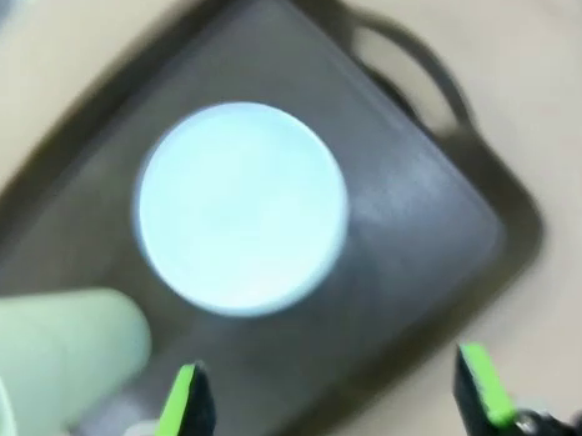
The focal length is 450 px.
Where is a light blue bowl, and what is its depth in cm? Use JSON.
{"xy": [240, 208], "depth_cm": 24.6}
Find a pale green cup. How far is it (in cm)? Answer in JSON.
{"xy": [14, 376], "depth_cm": 14.9}
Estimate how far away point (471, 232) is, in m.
0.274
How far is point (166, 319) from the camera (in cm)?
29.4
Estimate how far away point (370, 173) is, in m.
0.282
